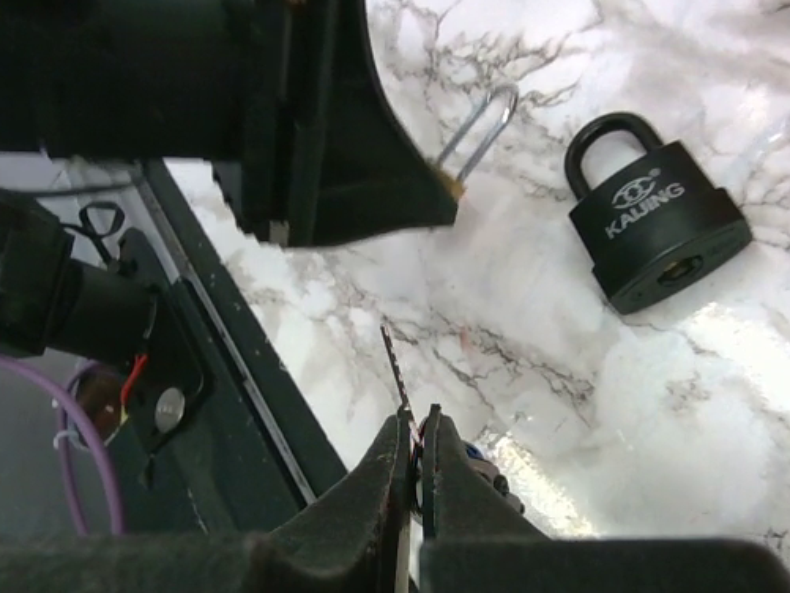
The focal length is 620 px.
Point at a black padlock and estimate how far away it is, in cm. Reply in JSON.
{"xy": [655, 227], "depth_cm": 22.8}
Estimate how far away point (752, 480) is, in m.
0.214
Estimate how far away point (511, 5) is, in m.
0.340
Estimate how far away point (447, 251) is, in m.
0.319
